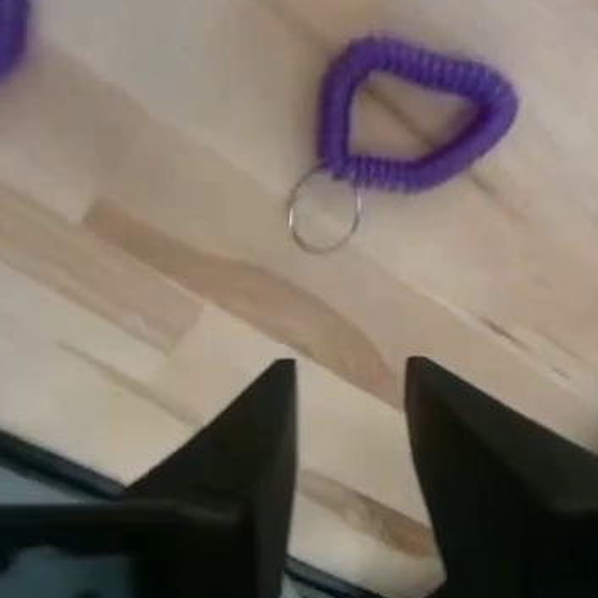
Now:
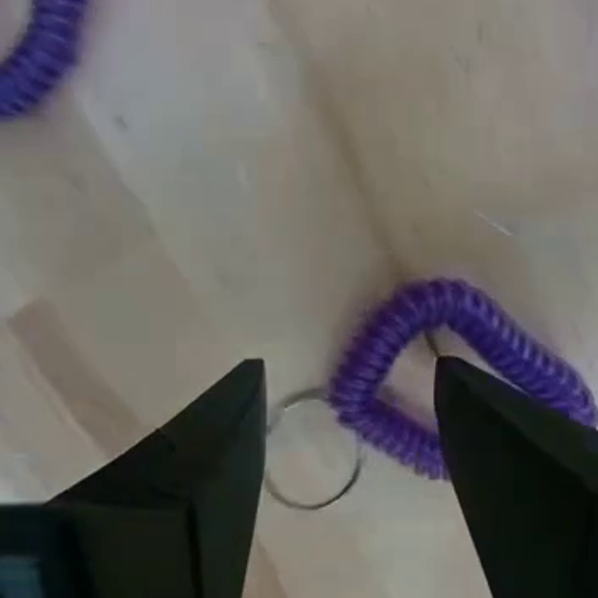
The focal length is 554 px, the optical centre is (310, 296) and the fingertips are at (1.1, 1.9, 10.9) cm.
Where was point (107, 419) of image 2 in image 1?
[179, 260]
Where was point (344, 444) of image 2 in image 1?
[341, 196]
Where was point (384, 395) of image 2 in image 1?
[357, 149]
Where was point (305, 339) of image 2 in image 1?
[280, 128]
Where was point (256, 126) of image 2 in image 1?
out of view
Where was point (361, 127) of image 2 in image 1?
out of view
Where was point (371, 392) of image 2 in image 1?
[346, 148]
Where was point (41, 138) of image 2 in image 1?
[36, 77]
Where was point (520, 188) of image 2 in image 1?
out of view
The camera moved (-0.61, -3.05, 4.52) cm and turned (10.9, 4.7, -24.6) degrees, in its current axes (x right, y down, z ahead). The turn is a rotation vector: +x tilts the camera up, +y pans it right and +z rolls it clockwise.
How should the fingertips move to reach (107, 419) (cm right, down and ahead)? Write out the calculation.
Same point in image 1: (179, 260)
Lens distortion: small
With the camera's turn undone = (179, 260) rotated by (-10.9, -4.7, 24.6) degrees = (137, 301)
Shift in y = 301 - 419 = -118 px
Pixels from centre = 301 - 296 = 5 px
Depth = (focal length × move down - pixels from centre × move ahead) / shift = (554 × (-3.05) - 5 × 4.52) / (-118) = (-1689.7 - 22.6) / (-118) = -1712.3 / (-118) = 14.5 cm
Right of the camera = (x - centre x) × depth / focal length = (107 - 310) × 14.5 / 554 = -5.3 cm
Down from the camera = (y - centre y) × depth / focal length = (419 - 296) × 14.5 / 554 = 3.2 cm
Offset = (right, down, depth) - fingertips = (-5.3, 3.2, 14.5) - (1.1, 1.9, 10.9) = (-6.4, 1.3, 3.6) cm
Is that point where the fingertips would close? no
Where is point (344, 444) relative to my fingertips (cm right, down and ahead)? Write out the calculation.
Same point in image 1: (341, 196)
Lens distortion: small
With the camera's turn undone = (341, 196) rotated by (-10.9, -4.7, 24.6) degrees = (313, 311)
Shift in y = 311 - 444 = -133 px
Pixels from centre = 311 - 296 = 15 px
Depth = (focal length × move down - pixels from centre × move ahead) / shift = (554 × (-3.05) - 15 × 4.52) / (-133) = (-1689.7 - 67.8) / (-133) = -1757.5 / (-133) = 13.2 cm
Right of the camera = (x - centre x) × depth / focal length = (344 - 310) × 13.2 / 554 = 0.8 cm
Down from the camera = (y - centre y) × depth / focal length = (444 - 296) × 13.2 / 554 = 3.5 cm
Offset = (right, down, depth) - fingertips = (0.8, 3.5, 13.2) - (1.1, 1.9, 10.9) = (-0.3, 1.6, 2.3) cm
Is that point where the fingertips would close? no
